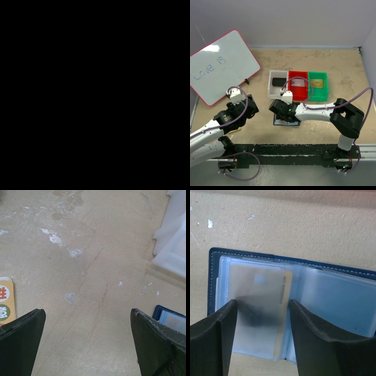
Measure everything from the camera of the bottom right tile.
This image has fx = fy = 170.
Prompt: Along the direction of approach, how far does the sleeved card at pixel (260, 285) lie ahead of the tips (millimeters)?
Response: 12 millimeters along the approach axis.

